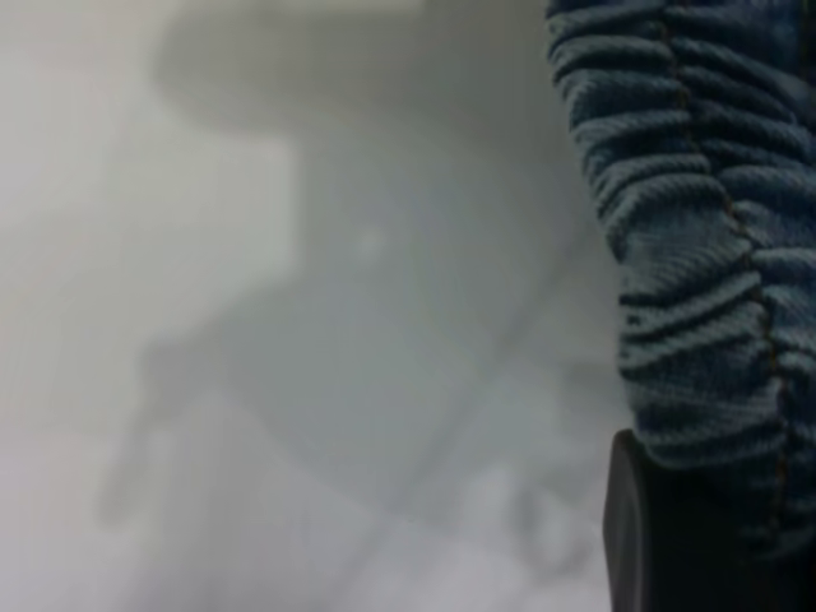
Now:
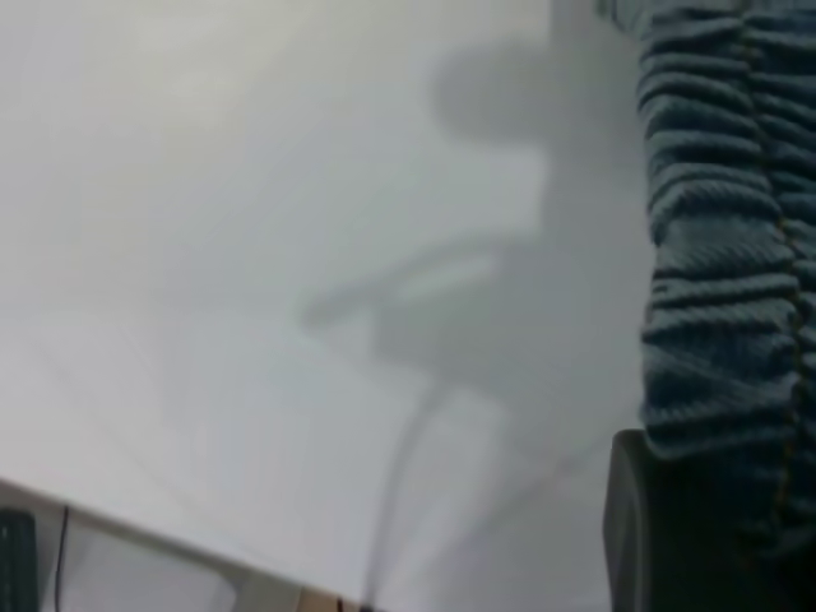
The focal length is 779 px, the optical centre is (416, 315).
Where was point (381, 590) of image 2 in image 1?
out of view
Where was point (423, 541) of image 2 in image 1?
out of view
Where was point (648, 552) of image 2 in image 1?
on the gripper
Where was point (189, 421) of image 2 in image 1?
out of view
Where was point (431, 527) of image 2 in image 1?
out of view
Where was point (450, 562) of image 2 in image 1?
out of view
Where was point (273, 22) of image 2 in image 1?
out of view
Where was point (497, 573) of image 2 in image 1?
out of view
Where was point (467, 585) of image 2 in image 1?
out of view
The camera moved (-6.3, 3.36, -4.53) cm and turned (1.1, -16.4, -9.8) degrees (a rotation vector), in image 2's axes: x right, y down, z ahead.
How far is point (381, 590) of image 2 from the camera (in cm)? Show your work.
In image 1: out of view, so can't triangulate
Depth ~ 32.8 cm
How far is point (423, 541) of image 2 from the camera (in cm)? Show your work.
In image 1: out of view, so can't triangulate
Depth ~ 32.0 cm
